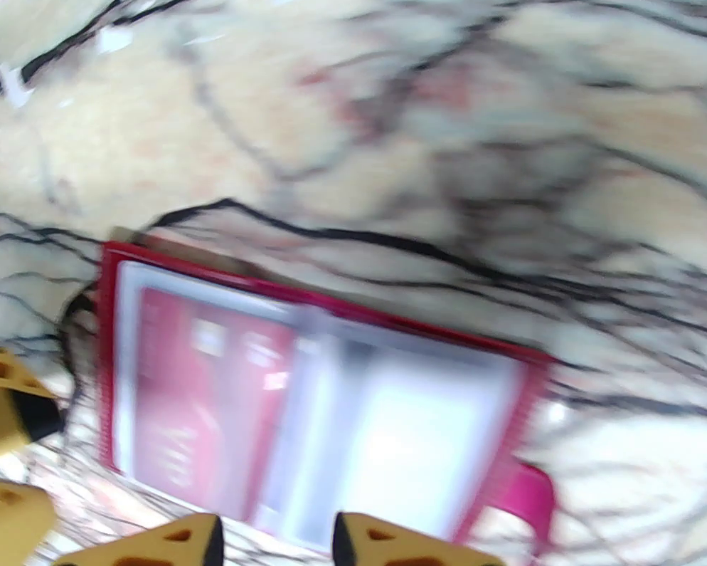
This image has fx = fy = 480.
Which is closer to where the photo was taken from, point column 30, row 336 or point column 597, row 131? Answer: Point column 597, row 131
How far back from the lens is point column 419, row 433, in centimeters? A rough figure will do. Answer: 15 cm
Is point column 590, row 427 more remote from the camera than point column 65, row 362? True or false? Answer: False
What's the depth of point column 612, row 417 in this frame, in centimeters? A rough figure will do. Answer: 14 cm
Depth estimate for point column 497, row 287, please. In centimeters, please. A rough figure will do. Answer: 14 cm
